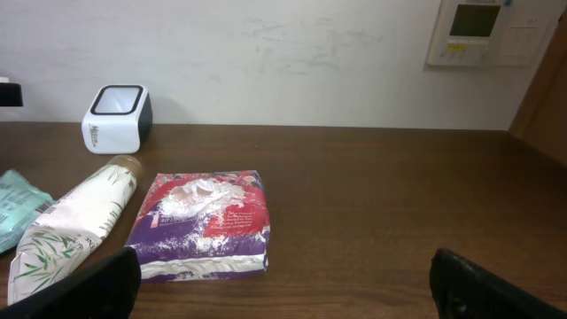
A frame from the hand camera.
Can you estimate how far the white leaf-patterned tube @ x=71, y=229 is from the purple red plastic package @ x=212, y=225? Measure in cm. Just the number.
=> 14.8
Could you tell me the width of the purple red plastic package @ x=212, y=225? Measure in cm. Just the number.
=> 12.9
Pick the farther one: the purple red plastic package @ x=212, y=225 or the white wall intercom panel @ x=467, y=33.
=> white wall intercom panel
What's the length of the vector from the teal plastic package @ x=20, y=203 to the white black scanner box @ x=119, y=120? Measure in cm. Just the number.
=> 19.7
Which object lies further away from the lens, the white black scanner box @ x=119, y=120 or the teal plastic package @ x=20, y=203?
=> white black scanner box
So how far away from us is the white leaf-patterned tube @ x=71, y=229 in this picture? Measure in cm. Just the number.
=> 28.6
